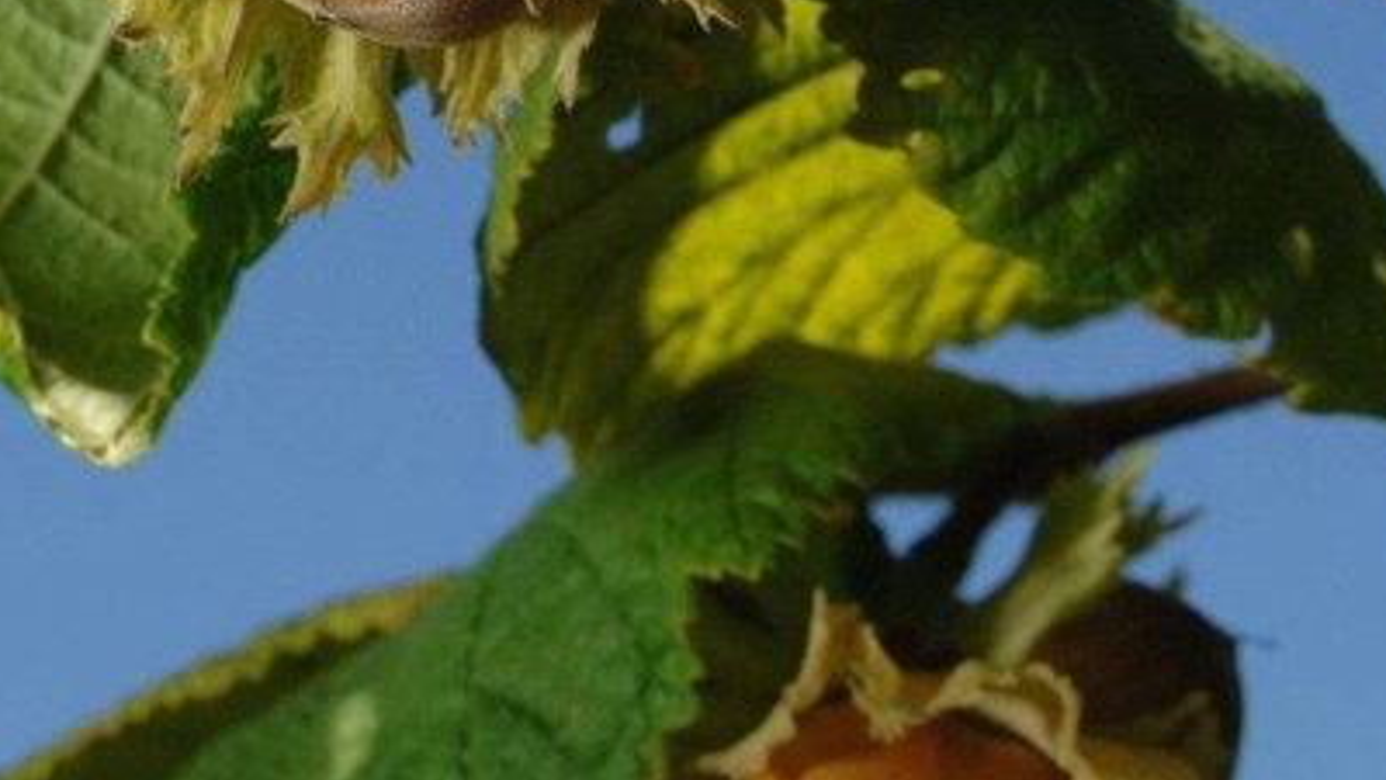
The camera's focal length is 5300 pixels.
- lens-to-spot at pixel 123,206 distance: 29.3 cm
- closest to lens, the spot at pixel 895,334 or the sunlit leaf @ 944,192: The sunlit leaf @ 944,192
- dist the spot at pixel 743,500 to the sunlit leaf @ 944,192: 3.0 cm
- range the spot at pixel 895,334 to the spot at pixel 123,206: 5.7 cm
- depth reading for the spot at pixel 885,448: 28.7 cm
